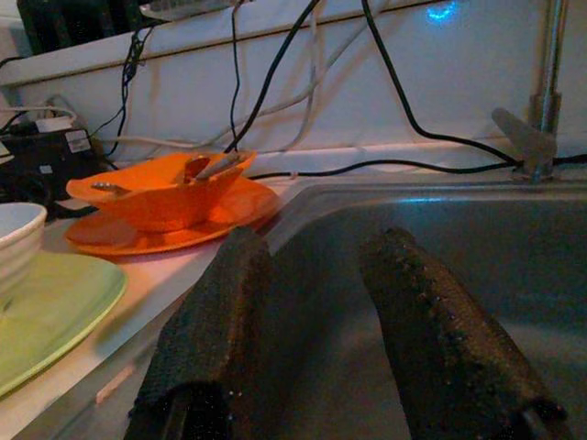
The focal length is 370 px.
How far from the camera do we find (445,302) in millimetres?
67

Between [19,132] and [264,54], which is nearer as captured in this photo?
[264,54]

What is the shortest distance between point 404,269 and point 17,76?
81.8 cm

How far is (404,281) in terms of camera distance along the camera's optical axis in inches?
3.03

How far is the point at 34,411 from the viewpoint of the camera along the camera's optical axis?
0.160 metres

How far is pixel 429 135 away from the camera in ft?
1.270

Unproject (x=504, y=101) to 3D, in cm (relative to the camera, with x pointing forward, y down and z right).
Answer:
(39.0, -12.4, 22.7)

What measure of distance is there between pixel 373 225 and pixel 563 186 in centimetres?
18.4

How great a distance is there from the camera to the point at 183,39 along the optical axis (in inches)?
19.56

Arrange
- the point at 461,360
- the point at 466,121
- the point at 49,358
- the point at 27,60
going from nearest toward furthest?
the point at 461,360, the point at 49,358, the point at 466,121, the point at 27,60

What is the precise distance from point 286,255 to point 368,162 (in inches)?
8.21

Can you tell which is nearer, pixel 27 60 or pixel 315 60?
pixel 315 60

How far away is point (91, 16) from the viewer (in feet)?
2.074

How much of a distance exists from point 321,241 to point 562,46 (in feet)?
1.022

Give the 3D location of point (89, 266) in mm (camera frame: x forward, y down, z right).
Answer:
(282, 38, -157)

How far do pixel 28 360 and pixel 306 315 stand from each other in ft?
0.723

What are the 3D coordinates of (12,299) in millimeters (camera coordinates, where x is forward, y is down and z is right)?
(233, 52, -179)

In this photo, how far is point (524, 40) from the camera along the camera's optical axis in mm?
366

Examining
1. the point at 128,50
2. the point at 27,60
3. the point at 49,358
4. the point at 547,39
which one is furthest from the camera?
the point at 27,60

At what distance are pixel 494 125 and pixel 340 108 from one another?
17.7cm

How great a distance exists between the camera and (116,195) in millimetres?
314

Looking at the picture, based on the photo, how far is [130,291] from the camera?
26.6cm
